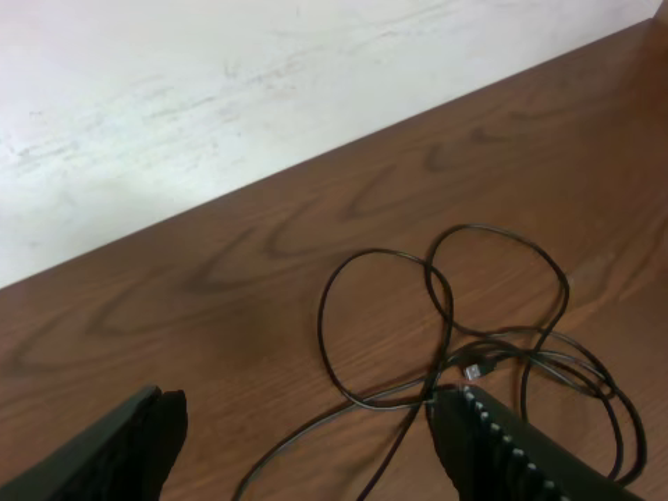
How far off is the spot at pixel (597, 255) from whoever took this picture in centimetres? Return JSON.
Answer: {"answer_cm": 52.7}
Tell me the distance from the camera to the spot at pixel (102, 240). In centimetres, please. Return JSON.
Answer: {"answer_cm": 51.5}
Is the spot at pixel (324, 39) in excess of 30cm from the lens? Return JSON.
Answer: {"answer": true}
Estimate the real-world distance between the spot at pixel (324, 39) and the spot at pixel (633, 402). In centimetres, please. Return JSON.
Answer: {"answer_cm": 46.9}
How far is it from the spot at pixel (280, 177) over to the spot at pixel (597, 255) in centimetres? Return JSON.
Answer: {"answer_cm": 38.7}
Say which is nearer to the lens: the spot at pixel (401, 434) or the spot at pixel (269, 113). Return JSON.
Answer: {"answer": "spot at pixel (401, 434)"}
